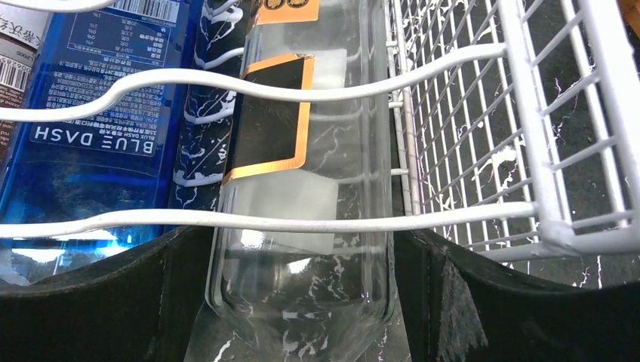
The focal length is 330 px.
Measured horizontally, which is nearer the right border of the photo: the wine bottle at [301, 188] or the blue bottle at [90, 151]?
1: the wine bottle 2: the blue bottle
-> 1
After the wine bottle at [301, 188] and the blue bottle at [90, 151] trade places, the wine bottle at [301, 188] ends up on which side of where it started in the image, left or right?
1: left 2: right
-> 1
